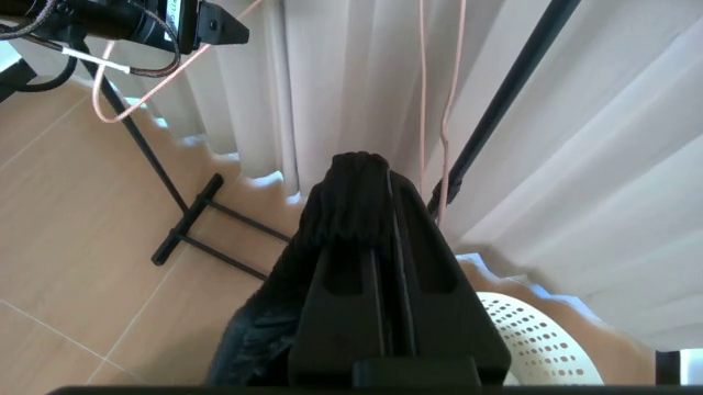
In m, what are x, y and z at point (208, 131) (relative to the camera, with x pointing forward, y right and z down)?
(1.281, -0.507, -0.237)

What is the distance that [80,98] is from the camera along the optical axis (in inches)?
58.68

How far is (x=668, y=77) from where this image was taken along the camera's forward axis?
549mm

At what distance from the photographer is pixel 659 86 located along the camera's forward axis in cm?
56.4

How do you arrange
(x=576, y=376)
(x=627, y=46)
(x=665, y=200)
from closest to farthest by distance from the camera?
(x=627, y=46) < (x=665, y=200) < (x=576, y=376)

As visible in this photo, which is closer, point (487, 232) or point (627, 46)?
point (627, 46)

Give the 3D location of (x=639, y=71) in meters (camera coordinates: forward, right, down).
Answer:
(0.561, 0.469, -0.200)

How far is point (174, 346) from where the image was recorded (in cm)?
108.4

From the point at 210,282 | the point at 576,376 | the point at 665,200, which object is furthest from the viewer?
the point at 210,282

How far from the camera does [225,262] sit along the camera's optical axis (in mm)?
1222

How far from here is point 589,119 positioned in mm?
666

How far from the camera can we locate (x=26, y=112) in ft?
4.686

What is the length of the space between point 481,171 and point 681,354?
974 mm

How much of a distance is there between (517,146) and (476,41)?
28.3 centimetres

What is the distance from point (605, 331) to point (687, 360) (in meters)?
0.215

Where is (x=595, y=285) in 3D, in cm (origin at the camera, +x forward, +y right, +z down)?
(108.7, 77.1, 27.9)

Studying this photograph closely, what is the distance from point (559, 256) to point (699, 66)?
0.660m

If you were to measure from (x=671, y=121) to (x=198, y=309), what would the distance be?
4.180 ft

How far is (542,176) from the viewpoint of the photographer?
83.0 cm

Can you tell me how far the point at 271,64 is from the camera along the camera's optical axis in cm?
88.1

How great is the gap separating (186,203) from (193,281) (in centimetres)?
31.3

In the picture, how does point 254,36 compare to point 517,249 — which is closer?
point 254,36

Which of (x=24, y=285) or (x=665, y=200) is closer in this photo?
(x=665, y=200)
